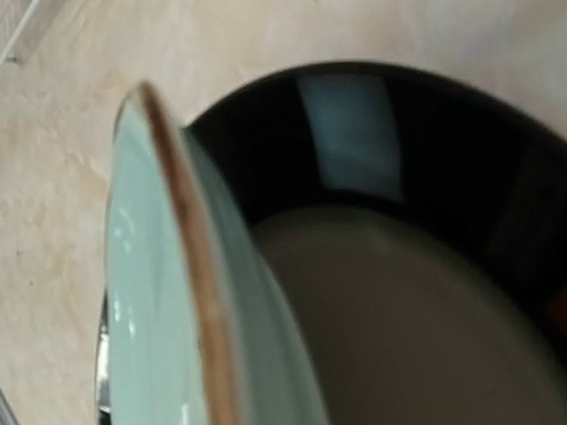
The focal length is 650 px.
Taking depth into account, what's the distance between the surface at (x=194, y=68) and the surface at (x=520, y=8), in metres?
0.137 m
What's the depth to the surface at (x=194, y=68), in metres?
0.251 m
how far away is the surface at (x=510, y=241) from the camera in this shot
(Unit: metres)
0.113 m
What's the depth of the surface at (x=409, y=0) in this frame, in metres?
0.176 m
Camera distance of the surface at (x=221, y=142), in metres?
0.169 m
